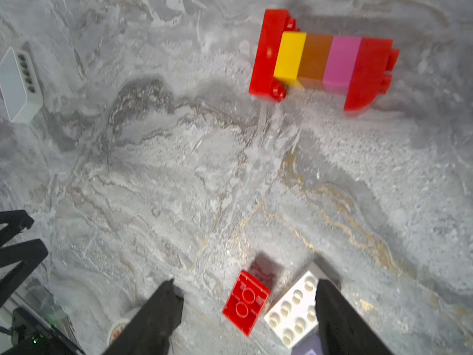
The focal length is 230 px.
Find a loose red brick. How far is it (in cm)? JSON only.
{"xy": [245, 302], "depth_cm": 21.8}
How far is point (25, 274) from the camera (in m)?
0.19
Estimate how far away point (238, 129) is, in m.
0.24
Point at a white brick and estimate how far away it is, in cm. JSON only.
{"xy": [292, 310], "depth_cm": 20.1}
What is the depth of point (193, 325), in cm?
27.1
